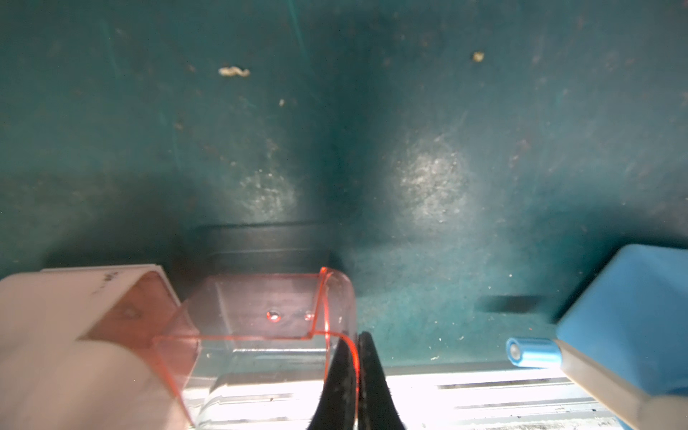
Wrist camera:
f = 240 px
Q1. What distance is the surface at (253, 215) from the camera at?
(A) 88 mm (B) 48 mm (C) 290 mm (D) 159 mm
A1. A

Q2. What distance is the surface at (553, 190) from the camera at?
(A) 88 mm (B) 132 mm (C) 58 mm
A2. A

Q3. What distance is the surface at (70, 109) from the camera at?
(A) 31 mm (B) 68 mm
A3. B

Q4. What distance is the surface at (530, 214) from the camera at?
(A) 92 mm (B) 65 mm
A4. A

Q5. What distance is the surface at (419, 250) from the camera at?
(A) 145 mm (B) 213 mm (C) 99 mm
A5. C

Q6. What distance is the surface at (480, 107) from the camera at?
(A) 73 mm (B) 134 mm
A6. A

